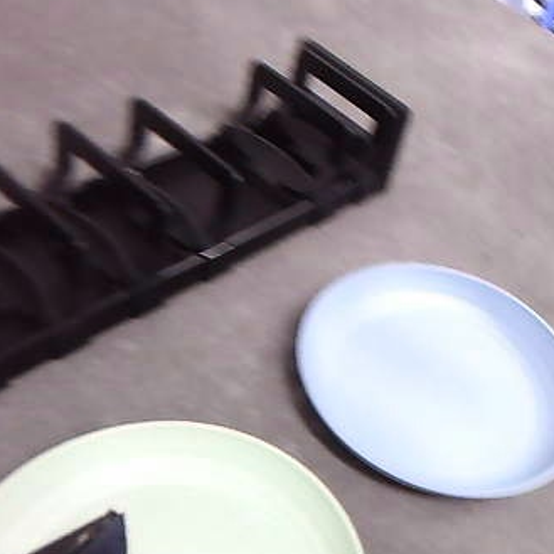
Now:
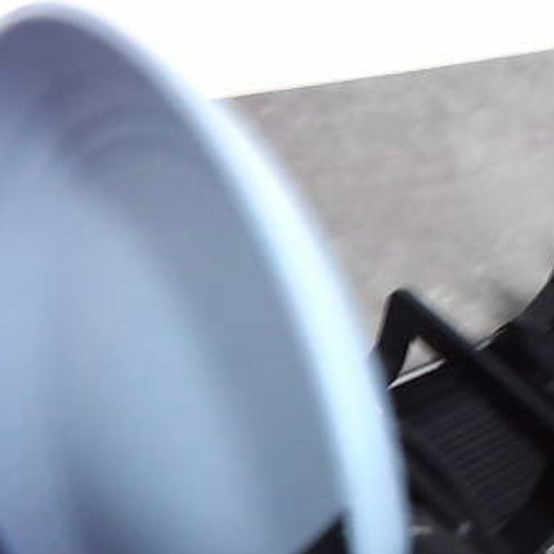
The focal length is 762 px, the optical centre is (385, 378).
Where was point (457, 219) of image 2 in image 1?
[198, 63]
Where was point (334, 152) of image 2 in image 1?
[103, 13]
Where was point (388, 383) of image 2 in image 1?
[139, 159]
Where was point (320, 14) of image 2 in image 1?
out of view
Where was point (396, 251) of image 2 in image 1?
[152, 85]
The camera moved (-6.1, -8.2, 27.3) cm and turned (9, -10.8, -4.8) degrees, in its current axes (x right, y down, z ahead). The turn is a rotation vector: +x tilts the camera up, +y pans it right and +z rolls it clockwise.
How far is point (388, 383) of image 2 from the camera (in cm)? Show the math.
Match in image 1: (139, 159)
Lens distortion: small
With the camera's turn undone = (139, 159) rotated by (-9, 10.8, 4.8) degrees = (308, 278)
Disparity in y = 278 - 383 = -105 px
Pixels from centre = 278 - 378 = -100 px
Depth = (focal length * move down - pixels from centre * move ahead) / disparity = (762 * (-8.2) - (-100) * 27.3) / (-105) = (-6248.4 - (-2730)) / (-105) = -3518.4 / (-105) = 33.5 cm
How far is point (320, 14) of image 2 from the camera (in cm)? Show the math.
Match in image 1: out of view, so can't triangulate
Depth: about 57.6 cm
